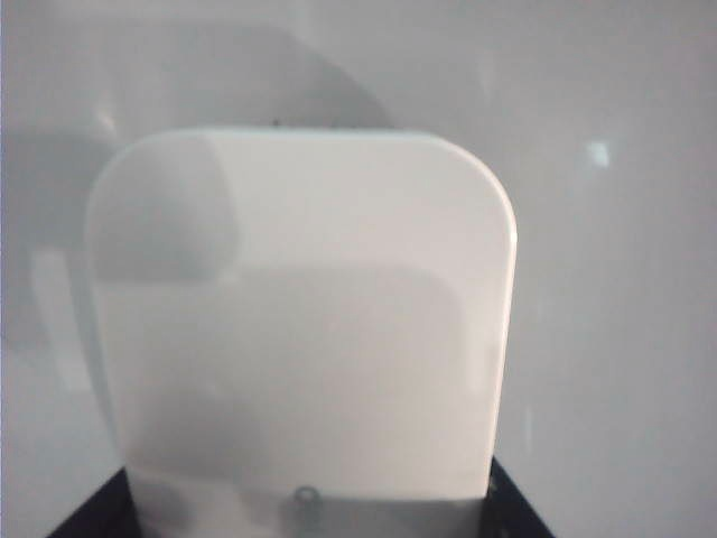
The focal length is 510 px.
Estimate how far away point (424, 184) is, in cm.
7.5
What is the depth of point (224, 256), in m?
0.08
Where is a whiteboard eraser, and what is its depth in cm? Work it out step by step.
Location: (303, 314)
Edge pixels: (98, 333), (506, 333)
Size in the image = 506 − 98 = 408 px
Physical size ≈ 6.4 cm
Depth = focal length × physical size ÷ size in the image = 510 × 6.4 ÷ 408 = 8.0 cm
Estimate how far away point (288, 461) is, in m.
0.08
